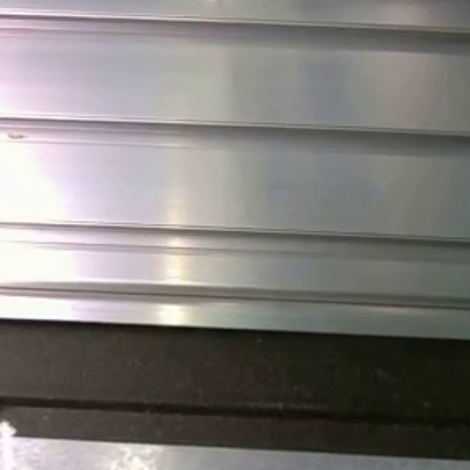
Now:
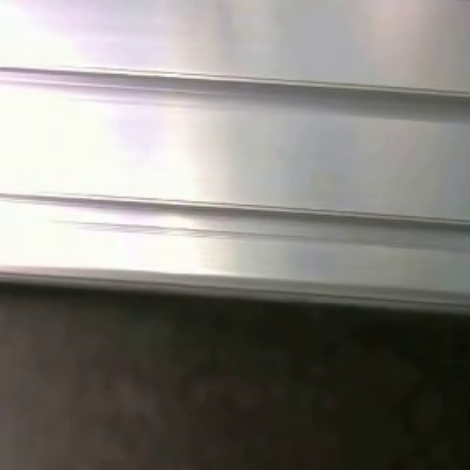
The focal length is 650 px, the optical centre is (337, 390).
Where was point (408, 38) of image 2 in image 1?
[416, 90]
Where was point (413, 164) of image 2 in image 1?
[423, 194]
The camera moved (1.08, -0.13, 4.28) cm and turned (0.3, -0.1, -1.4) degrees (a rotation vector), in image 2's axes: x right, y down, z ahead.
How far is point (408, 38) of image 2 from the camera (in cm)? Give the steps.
Same point in image 1: (416, 90)
Lens distortion: small
With the camera's turn undone = (416, 90) rotated by (-0.3, 0.1, 1.4) degrees = (424, 96)
Disparity in y = 96 - 38 = 58 px
Pixels from centre = 96 - 390 = -294 px
Depth = (focal length * move down - pixels from centre * move ahead) / disparity = (650 * (-0.13) - (-294) * 4.28) / 58 = (-84.5 - (-1258.32)) / 58 = 1173.82 / 58 = 20.2 cm
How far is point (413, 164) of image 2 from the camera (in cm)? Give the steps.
Same point in image 1: (423, 194)
Lens distortion: small
With the camera's turn undone = (423, 194) rotated by (-0.3, 0.1, 1.4) degrees = (429, 200)
Disparity in y = 200 - 164 = 36 px
Pixels from centre = 200 - 390 = -190 px
Depth = (focal length * move down - pixels from centre * move ahead) / disparity = (650 * (-0.13) - (-190) * 4.28) / 36 = (-84.5 - (-813.2)) / 36 = 728.7 / 36 = 20.2 cm
